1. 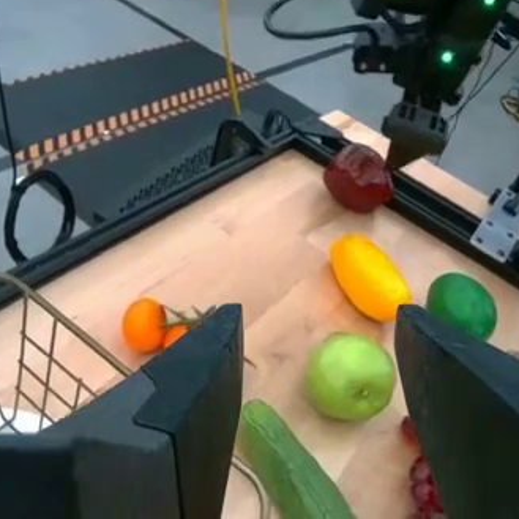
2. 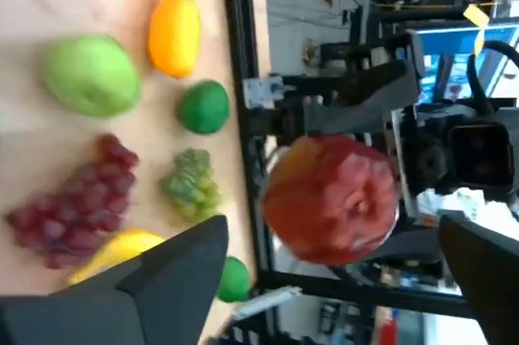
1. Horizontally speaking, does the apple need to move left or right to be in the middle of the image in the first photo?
Left.
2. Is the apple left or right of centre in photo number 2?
Left.
